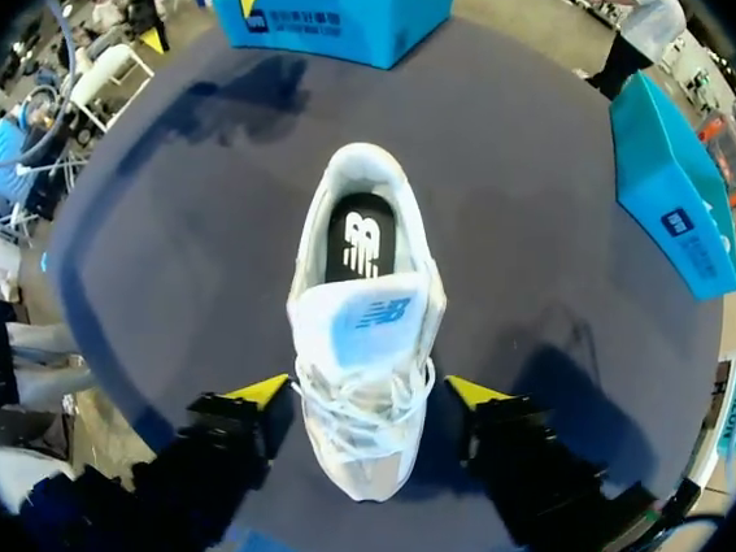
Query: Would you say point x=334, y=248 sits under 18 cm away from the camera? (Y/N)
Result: N
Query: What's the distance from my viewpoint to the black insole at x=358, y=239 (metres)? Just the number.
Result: 0.227
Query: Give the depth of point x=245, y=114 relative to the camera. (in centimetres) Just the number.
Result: 31.7
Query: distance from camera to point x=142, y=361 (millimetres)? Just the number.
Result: 249
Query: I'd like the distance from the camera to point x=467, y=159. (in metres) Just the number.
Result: 0.292
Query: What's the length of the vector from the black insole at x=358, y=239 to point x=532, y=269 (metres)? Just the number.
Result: 0.195
